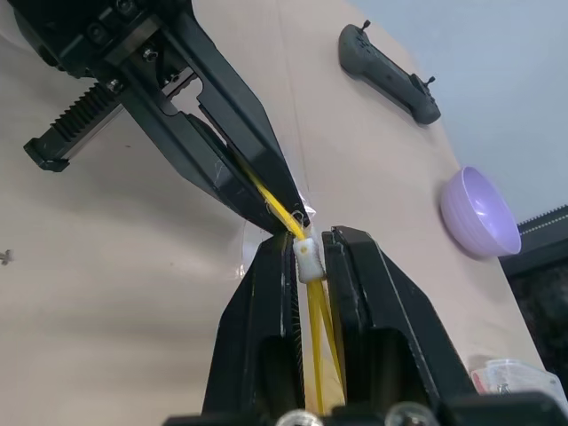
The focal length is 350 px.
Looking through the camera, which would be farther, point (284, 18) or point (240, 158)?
point (284, 18)

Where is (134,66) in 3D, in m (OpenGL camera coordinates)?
(-0.050, 0.051, -0.120)

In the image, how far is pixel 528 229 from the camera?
68.9cm

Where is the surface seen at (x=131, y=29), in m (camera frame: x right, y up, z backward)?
(-0.048, 0.060, -0.114)

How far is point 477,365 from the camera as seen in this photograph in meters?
0.366

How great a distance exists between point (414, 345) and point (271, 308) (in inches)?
1.02

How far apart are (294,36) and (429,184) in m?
0.281

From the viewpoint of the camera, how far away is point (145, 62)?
121 millimetres

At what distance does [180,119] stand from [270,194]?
0.041 metres

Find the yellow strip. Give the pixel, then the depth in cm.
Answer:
(283, 214), 11.5 cm

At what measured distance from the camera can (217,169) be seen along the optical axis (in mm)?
119

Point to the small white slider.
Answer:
(306, 257)

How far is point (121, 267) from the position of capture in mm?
186

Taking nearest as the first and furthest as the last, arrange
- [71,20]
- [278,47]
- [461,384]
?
[461,384]
[71,20]
[278,47]

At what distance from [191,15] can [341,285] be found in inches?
4.15

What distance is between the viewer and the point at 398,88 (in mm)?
519

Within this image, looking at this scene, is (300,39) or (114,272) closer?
(114,272)

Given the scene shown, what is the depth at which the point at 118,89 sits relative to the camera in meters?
0.123

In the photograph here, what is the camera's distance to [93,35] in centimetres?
11.3
